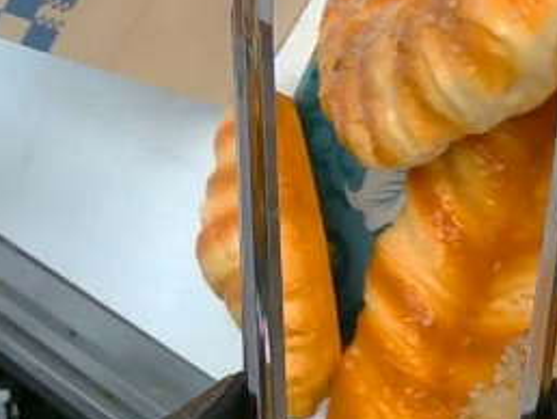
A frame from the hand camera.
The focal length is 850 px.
Tell me: the spot at pixel (318, 331) or the fake bread seen at (454, 14), which is nearer the camera?
fake bread seen at (454, 14)
the spot at pixel (398, 407) further than 10 cm from cam
Reply YES or NO.
YES
The spot at pixel (318, 331) from the fake bread seen at (454, 14), distance? Answer in cm. Digits only.
13.2
From where this photo was taken, how far away is the spot at pixel (309, 96)? Answer in cm. Digits only.
38.9
How distant is the spot at pixel (93, 188) from the spot at pixel (309, 96)? Answer in cm. Digits only.
16.0
